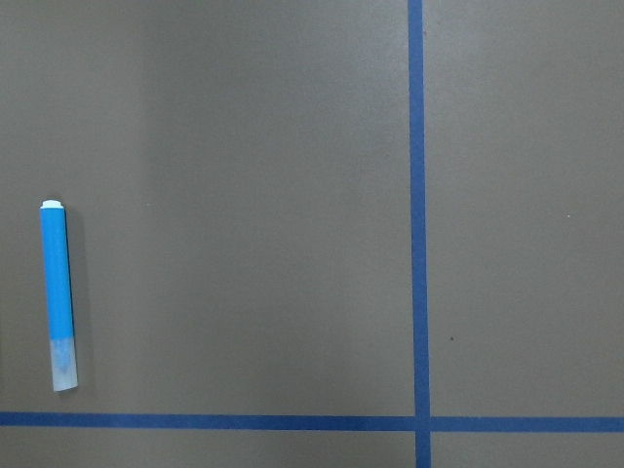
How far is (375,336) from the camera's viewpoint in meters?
0.311

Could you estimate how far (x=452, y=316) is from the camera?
30.9 cm

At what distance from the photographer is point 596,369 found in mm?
300

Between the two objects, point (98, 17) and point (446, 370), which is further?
point (98, 17)

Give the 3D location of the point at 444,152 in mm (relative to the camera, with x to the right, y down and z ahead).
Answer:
(93, -56, 315)

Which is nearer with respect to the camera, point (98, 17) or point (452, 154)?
point (452, 154)

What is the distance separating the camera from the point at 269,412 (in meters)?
0.313

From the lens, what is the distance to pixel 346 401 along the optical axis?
0.310m

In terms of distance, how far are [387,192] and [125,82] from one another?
0.210m

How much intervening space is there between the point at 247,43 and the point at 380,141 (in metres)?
0.122

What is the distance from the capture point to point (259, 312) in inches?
12.52

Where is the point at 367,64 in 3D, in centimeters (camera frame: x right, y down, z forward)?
(4.0, -12.0, 32.3)

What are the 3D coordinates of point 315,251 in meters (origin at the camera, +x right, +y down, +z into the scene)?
(0.003, 0.012, 0.318)

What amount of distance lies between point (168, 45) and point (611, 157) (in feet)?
1.064

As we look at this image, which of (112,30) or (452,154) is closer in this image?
(452,154)

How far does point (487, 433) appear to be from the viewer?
30.2cm

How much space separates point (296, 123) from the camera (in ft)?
1.063

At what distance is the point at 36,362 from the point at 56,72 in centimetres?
21.5

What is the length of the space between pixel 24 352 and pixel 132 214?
12.7 centimetres

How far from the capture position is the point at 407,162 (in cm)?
31.7

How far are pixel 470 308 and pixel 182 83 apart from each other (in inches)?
10.25
